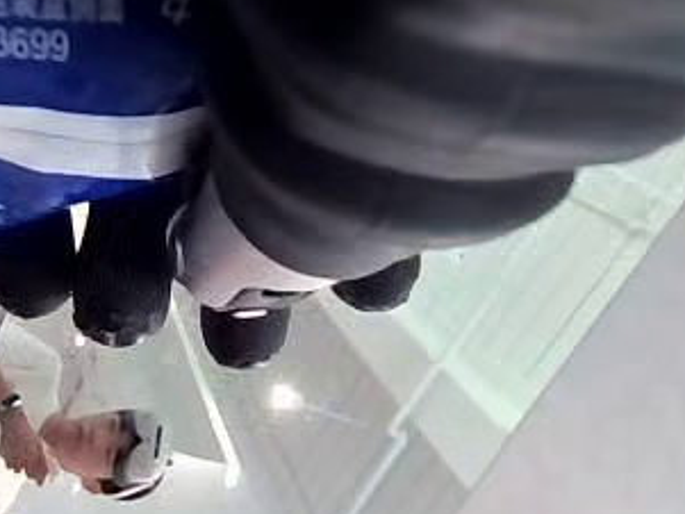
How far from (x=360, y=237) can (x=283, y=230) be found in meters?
0.01

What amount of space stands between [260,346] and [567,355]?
82.6cm

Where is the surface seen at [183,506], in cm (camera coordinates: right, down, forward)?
(-18.6, 28.8, 80.1)

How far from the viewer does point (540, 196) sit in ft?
0.27

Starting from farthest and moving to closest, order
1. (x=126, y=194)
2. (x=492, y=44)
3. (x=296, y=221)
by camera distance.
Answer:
(x=126, y=194)
(x=296, y=221)
(x=492, y=44)

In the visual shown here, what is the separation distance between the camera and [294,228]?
0.280ft

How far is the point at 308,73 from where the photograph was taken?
6.4 cm

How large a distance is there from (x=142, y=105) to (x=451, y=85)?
0.153 ft

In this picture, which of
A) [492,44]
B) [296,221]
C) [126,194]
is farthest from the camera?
[126,194]

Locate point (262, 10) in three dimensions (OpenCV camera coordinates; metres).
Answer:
(-0.008, -0.024, 0.064)

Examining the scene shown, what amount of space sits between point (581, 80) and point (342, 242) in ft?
0.10

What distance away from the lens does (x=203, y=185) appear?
103 mm

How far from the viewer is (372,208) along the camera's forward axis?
0.251 feet

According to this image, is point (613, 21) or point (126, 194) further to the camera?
point (126, 194)

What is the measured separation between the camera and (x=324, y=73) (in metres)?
0.06

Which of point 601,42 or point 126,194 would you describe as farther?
point 126,194

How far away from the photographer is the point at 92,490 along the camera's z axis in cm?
73.3

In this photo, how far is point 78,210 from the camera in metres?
0.14

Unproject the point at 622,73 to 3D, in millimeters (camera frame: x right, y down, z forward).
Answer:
(25, -17, 67)

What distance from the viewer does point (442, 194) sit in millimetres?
76

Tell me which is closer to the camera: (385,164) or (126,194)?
(385,164)

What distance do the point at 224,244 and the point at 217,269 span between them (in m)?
0.01

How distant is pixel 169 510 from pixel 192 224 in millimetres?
759
